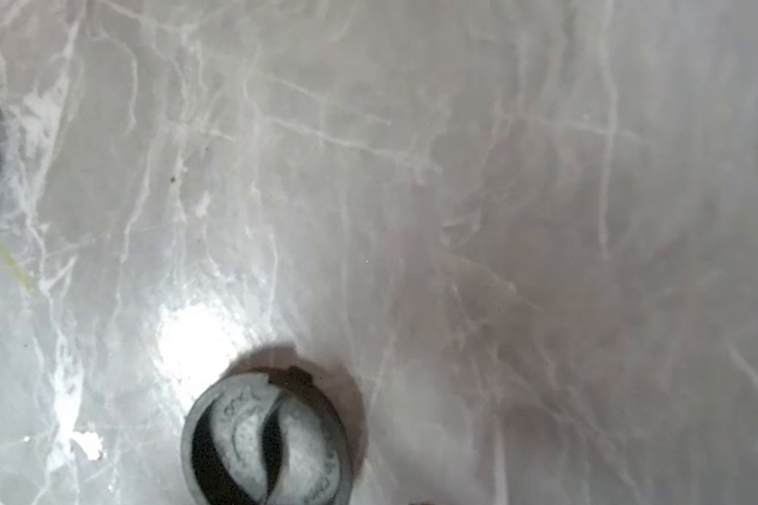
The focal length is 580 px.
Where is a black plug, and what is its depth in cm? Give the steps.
Position in the image: (266, 470)
Opposite edges: (183, 457), (352, 457)
Size in the image = 352 - 183 = 169 px
Actual size ≈ 3.7 cm
Depth = focal length * actual size / size in the image = 580 * 3.7 / 169 = 12.7 cm
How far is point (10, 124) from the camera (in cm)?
12.9
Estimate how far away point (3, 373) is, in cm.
13.8
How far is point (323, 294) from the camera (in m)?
0.116
